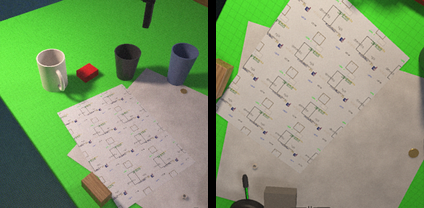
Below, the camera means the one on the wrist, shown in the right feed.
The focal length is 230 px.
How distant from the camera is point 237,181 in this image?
1.568 feet

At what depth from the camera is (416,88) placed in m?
0.415

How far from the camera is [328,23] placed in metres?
0.387

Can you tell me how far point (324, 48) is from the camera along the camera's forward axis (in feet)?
1.307

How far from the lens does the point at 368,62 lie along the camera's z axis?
1.324 ft

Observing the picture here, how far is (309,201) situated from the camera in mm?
489

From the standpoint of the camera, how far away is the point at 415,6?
0.380 m

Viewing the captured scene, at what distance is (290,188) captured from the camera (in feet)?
1.571
